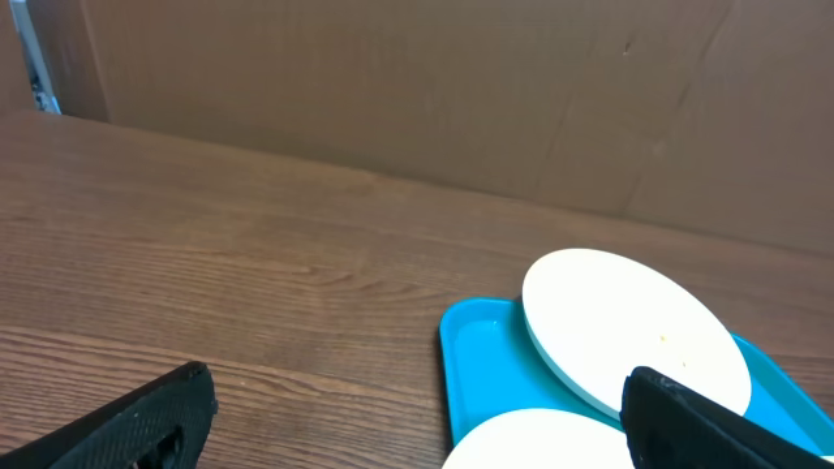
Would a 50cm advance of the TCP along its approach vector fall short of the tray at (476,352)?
No.
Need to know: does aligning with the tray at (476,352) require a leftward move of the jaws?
No.
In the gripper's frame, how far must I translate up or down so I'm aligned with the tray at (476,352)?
Down 15.9cm.
